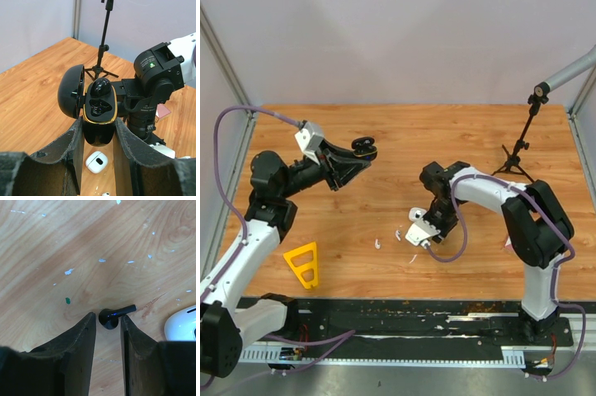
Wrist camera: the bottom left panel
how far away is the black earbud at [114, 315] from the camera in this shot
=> 144 millimeters
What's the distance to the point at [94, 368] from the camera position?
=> 187 millimeters
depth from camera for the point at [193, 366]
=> 30 millimeters
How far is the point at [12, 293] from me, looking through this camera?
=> 146 millimeters
